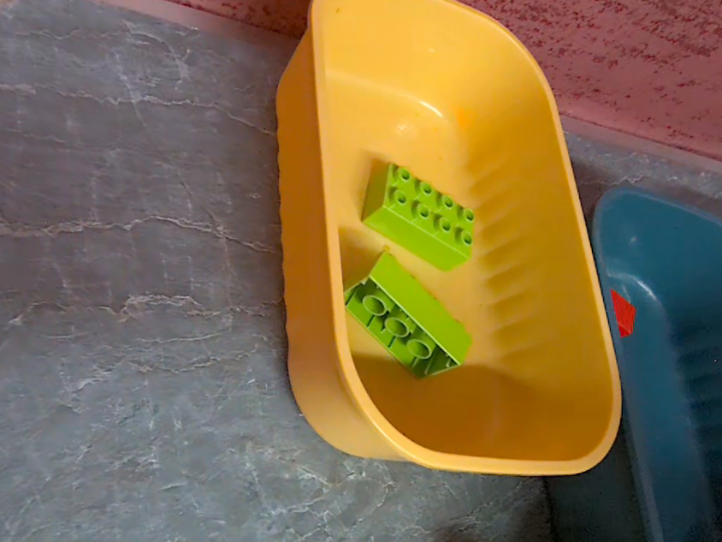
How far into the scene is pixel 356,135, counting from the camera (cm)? about 37.3 centimetres
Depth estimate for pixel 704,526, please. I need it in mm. about 427 millimetres
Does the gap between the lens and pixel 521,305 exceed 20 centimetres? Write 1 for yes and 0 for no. 1
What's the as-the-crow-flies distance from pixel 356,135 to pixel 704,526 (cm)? about 32.1 centimetres
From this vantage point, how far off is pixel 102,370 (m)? about 0.235 metres
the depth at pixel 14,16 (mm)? about 269 millimetres
